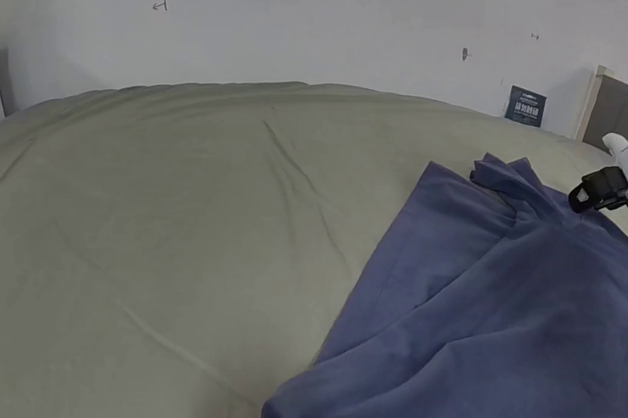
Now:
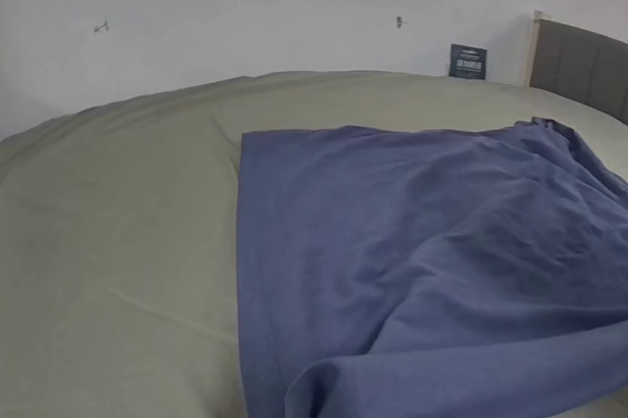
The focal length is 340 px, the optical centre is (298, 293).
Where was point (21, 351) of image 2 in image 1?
[15, 362]
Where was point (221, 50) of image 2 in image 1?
[280, 51]
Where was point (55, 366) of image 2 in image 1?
[51, 392]
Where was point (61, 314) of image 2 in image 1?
[66, 326]
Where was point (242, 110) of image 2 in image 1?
[296, 119]
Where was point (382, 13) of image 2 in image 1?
[449, 42]
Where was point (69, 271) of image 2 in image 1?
[83, 274]
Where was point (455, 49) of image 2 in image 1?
[515, 91]
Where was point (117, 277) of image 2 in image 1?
[137, 295]
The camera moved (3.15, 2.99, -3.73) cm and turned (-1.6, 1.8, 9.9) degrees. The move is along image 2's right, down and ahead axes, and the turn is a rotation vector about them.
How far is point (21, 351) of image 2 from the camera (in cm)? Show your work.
Same point in image 1: (15, 362)
Lens distortion: too large to triangulate
Estimated depth ≈ 21.6 cm
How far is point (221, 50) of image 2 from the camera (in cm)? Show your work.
Same point in image 1: (280, 51)
Lens distortion: too large to triangulate
Estimated depth ≈ 87.8 cm
